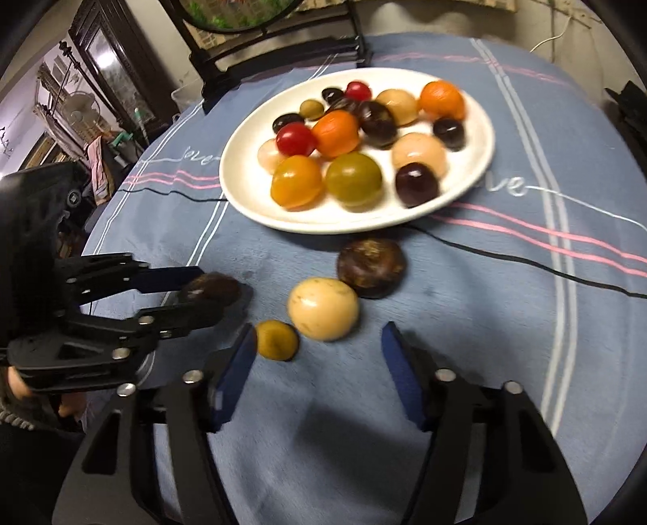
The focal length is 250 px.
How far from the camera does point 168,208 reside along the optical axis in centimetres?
27.2

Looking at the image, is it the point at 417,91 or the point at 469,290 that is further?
the point at 417,91

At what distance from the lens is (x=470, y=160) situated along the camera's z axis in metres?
0.154

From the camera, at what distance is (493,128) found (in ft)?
0.574

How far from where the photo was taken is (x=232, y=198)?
0.182 metres

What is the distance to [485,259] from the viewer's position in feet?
0.441

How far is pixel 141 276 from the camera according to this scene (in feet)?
0.472

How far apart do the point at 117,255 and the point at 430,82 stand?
1.022 feet

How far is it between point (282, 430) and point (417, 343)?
0.096m

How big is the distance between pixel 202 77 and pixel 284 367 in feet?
1.933

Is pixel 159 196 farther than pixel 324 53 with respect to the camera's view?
No

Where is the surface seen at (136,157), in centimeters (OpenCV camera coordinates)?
(-165.9, -95.7, 162.6)

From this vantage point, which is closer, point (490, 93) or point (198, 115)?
point (490, 93)

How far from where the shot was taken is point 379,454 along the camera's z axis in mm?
103

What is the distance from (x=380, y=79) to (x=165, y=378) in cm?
39.0

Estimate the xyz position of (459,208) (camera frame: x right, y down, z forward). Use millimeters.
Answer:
(100, -40, 157)

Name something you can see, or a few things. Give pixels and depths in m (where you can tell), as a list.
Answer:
- black cable (499, 256)
- small yellow fruit (277, 339): 0.140 m
- pale beige fruit (324, 308): 0.126 m
- white plate (243, 194): 0.196 m

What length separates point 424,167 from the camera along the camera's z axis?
139mm
